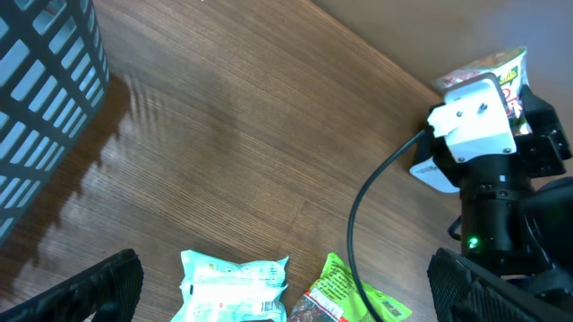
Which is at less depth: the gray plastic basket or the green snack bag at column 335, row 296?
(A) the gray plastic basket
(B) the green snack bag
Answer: (A)
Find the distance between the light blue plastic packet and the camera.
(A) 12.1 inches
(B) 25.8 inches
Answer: (A)
